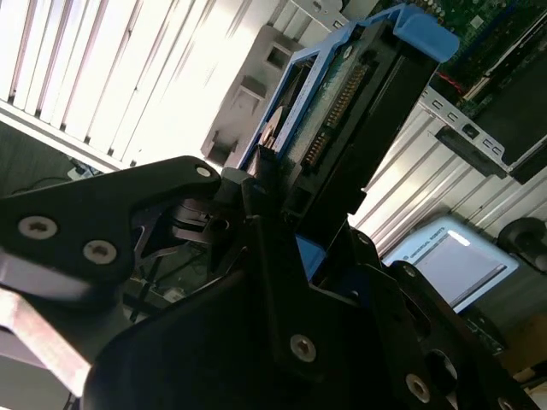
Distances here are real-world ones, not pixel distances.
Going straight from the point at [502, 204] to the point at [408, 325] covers 64.4 centimetres.
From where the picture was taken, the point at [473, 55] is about 43.4 centimetres away.
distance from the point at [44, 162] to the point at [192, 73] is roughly 135.8 centimetres
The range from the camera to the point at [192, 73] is 49.5 centimetres.
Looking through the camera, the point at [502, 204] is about 60.2 centimetres away.
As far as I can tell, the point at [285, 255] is 8.6 centimetres from the camera.
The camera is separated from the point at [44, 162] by 150.6 centimetres.
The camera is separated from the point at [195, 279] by 181.8 centimetres.
